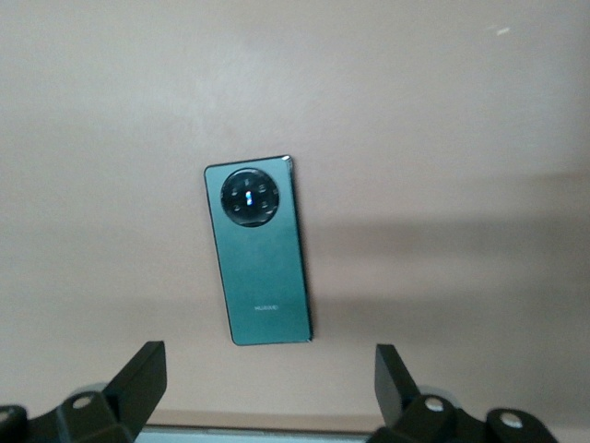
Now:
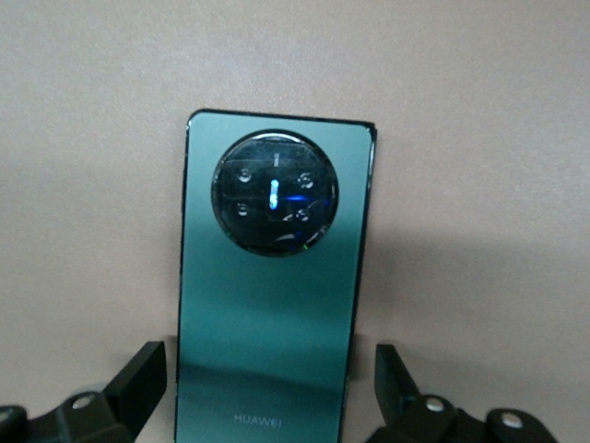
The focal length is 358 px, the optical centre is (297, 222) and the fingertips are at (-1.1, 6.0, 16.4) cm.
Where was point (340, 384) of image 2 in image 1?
[302, 292]
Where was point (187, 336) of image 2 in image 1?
[225, 273]
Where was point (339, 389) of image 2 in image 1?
[303, 296]
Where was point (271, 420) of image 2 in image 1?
[273, 306]
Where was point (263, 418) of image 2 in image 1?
[268, 306]
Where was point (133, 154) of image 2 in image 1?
[181, 192]
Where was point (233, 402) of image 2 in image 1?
[252, 301]
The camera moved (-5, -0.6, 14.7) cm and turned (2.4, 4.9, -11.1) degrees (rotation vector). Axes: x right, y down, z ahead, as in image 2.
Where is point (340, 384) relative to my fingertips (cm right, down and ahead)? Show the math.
In image 1: (302, 292)
Lens distortion: small
Without the rotation = (302, 292) rotated by (-2.4, -4.9, 11.1) degrees = (256, 305)
Parallax in x = 256 - 340 = -84 px
Pixels from centre = 256 - 297 = -41 px
Depth = (focal length * move right - pixels from centre * move ahead) / parallax = (358 * (-5) - (-41) * 14.7) / (-84) = (-1790 - (-602.7)) / (-84) = -1187.3 / (-84) = 14.1 cm
Right of the camera = (x - centre x) * depth / focal length = (340 - 297) * 14.1 / 358 = 1.7 cm
Down from the camera = (y - centre y) * depth / focal length = (384 - 222) * 14.1 / 358 = 6.4 cm
From the fingertips = (right, down, depth) - fingertips = (1.7, 6.4, 14.1) - (-1.1, 6.0, 16.4) = (2.8, 0.4, -2.3) cm
Between the fingers? maybe
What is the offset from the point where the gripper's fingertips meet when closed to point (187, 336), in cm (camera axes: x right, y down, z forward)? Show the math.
In image 1: (225, 273)
Lens distortion: small
Without the rotation = (225, 273) rotated by (-2.4, -4.9, 11.1) degrees = (182, 271)
Parallax in y = 271 - 336 = -65 px
Pixels from centre = 271 - 222 = 49 px
Depth = (focal length * move down - pixels from centre * move ahead) / parallax = (358 * (-0.6) - 49 * 14.7) / (-65) = (-214.8 - 720.3) / (-65) = -935.1 / (-65) = 14.4 cm
Right of the camera = (x - centre x) * depth / focal length = (187 - 297) * 14.4 / 358 = -4.4 cm
Down from the camera = (y - centre y) * depth / focal length = (336 - 222) * 14.4 / 358 = 4.6 cm
From the fingertips = (right, down, depth) - fingertips = (-4.4, 4.6, 14.4) - (-1.1, 6.0, 16.4) = (-3.3, -1.4, -2.0) cm
Between the fingers? maybe
